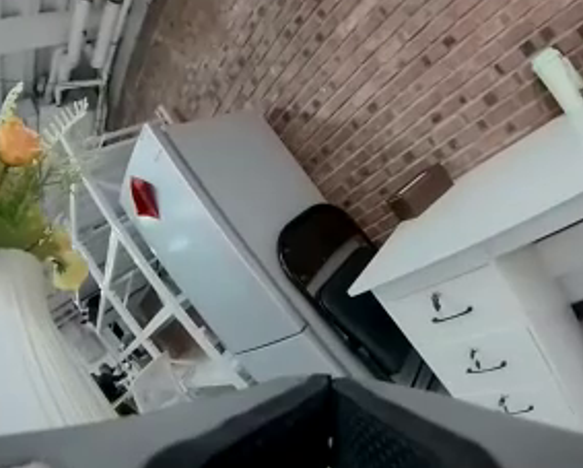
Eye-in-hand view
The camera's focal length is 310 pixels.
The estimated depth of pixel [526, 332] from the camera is 59.1 centimeters.
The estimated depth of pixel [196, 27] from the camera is 145.9 centimeters.
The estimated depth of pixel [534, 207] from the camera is 46.8 centimeters.
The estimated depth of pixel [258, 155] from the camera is 124.7 centimeters.
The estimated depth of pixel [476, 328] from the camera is 66.4 centimeters.
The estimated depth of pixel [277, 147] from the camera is 135.0 centimeters.
